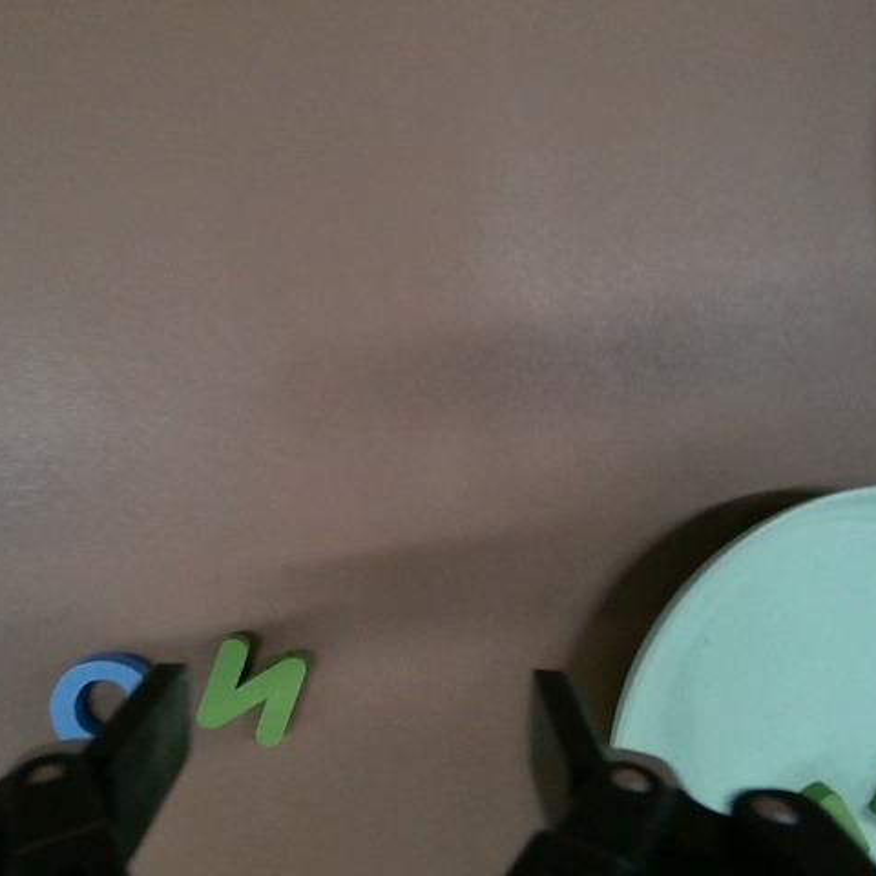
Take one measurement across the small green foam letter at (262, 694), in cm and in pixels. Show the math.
Physical size ≈ 3.0 cm
Edge pixels: (210, 675), (294, 706)
Size in pixels = √((294 - 210)² + (706 - 675)²) = 90 px
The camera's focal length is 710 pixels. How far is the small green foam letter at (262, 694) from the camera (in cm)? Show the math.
Depth = focal length × physical size / size in pixels = 710 × 3.0 / 90 = 23.7 cm
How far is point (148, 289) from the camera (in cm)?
23.0
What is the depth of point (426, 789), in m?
0.26
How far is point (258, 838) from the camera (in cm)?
24.8
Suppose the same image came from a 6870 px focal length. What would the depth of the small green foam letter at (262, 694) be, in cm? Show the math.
Depth = focal length × physical size / size in pixels = 6870 × 3.0 / 90 = 229.0 cm
